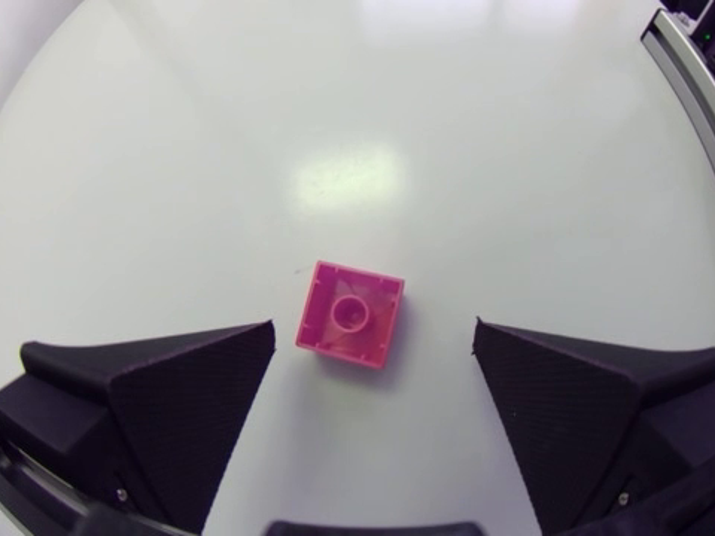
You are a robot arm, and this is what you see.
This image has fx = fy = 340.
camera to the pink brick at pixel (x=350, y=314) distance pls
0.121 metres

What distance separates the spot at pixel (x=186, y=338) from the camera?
0.075 metres

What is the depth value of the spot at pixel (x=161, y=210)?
0.160 metres

